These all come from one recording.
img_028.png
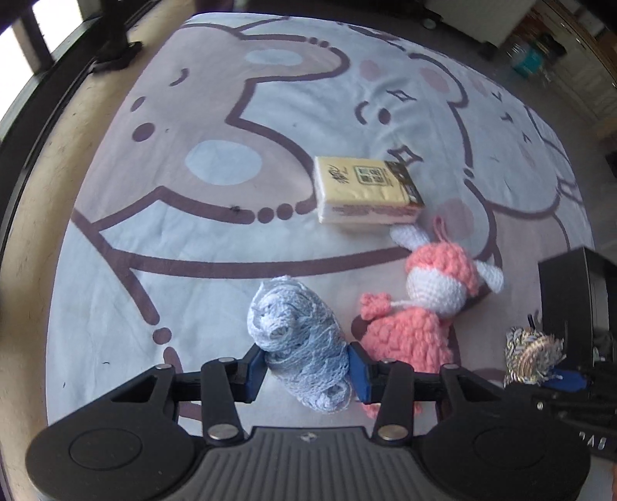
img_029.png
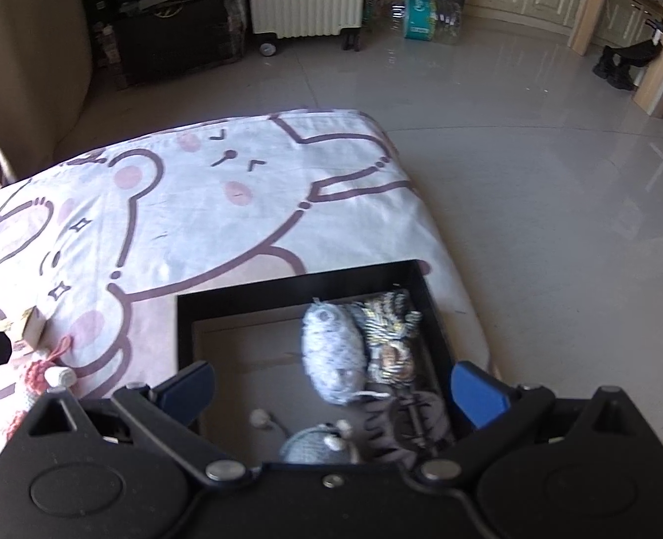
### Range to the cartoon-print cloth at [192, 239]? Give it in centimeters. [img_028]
Roughly 19.7 cm from the viewpoint.

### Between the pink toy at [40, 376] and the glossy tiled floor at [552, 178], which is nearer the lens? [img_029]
I'd say the pink toy.

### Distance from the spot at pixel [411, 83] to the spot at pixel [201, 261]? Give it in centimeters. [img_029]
Best guess: 84.6 cm.

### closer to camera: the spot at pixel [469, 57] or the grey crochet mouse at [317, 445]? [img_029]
It's the grey crochet mouse at [317, 445].

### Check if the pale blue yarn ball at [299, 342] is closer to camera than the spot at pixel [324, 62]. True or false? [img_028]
True.

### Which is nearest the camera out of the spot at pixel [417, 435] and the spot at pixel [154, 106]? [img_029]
Should be the spot at pixel [417, 435].

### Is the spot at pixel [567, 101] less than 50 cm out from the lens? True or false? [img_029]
False.

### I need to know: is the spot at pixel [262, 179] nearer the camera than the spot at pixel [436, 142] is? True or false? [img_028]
True.

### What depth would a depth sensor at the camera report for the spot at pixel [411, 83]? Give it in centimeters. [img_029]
It's 93.3 cm away.

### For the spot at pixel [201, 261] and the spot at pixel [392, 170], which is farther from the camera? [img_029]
I think the spot at pixel [392, 170].

